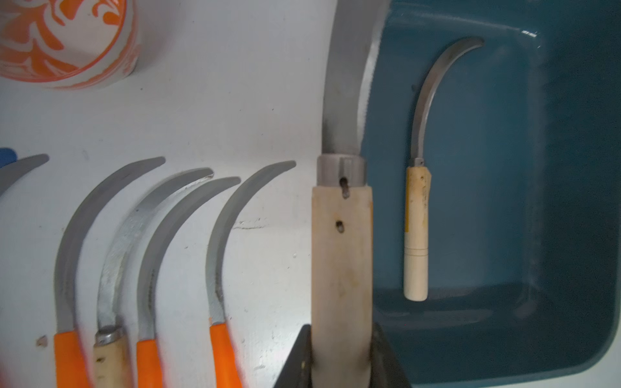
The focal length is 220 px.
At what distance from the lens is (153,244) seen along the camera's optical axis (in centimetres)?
20.8

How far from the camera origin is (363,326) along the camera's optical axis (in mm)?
82

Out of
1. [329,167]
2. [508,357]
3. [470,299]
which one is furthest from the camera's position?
[470,299]

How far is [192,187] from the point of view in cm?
21.3

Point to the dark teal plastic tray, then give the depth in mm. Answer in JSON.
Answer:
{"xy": [571, 201], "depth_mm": 224}

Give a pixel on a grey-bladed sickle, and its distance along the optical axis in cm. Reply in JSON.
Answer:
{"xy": [341, 249], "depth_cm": 8.2}

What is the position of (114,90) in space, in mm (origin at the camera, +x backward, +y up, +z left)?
(-203, 95, 191)

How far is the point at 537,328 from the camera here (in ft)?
0.75

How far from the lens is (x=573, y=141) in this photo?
0.740 ft

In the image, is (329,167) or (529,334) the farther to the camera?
(529,334)

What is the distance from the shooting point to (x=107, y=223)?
0.663 feet

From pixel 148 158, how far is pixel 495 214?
37.5 cm

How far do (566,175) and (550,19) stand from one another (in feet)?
0.51

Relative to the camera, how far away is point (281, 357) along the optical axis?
0.758 feet

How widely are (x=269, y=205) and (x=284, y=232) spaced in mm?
31

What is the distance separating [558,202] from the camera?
0.767 feet

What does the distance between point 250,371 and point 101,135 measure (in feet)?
0.85

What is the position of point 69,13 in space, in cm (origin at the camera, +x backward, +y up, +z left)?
(-17.7, 14.2, 20.3)

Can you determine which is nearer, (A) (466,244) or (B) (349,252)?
(B) (349,252)
